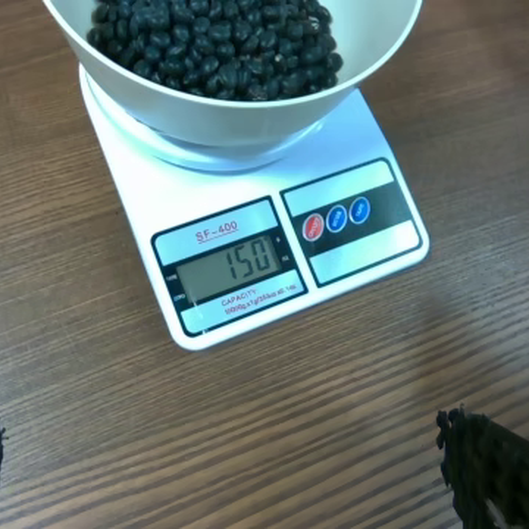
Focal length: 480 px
tool tip to the white bowl at x=207, y=122, distance please
Answer: ~5.1 inches.
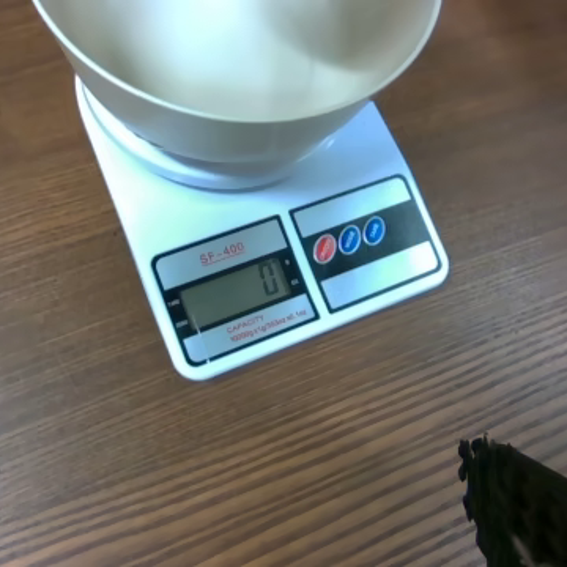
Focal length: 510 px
tool tip to the display at x=251, y=285, distance please
Answer: ~6.1 inches.
